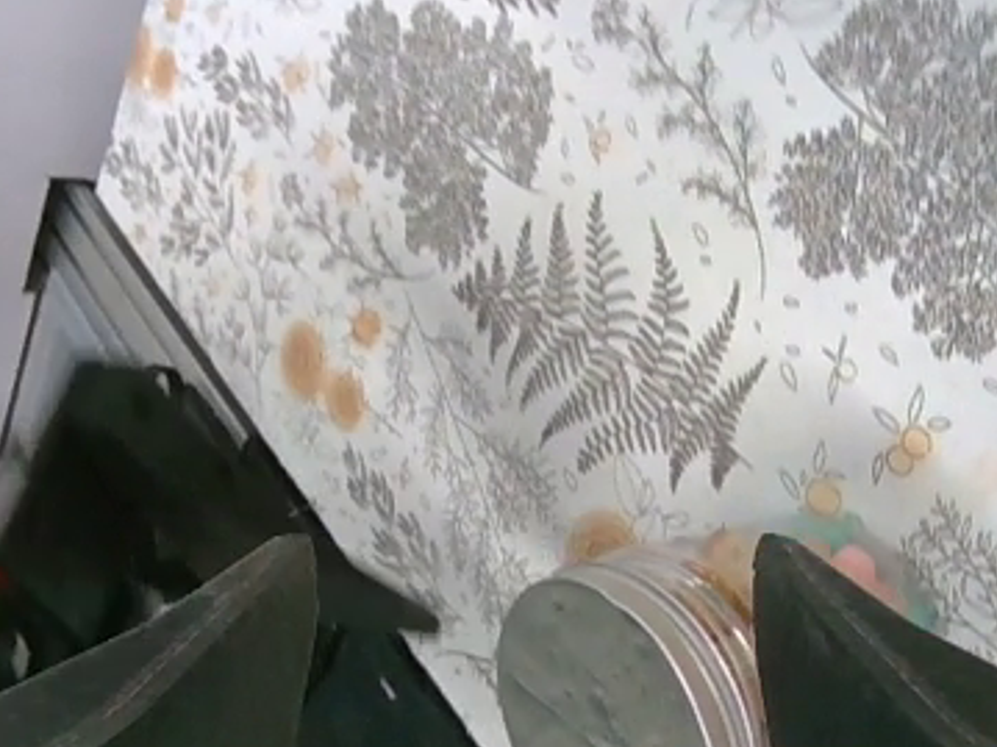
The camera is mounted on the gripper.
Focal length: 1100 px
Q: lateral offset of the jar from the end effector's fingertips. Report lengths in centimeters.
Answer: Estimate: 2.6 centimetres right.
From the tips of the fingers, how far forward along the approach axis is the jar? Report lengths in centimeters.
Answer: 4.0 centimetres along the approach axis.
